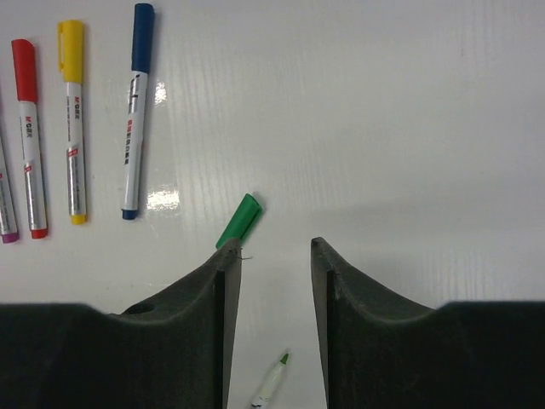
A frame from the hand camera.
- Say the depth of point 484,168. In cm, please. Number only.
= 18.6
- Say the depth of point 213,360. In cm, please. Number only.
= 8.4
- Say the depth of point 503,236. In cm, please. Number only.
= 18.8
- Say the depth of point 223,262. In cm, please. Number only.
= 11.1
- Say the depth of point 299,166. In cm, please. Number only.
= 20.9
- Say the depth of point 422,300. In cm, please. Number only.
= 20.2
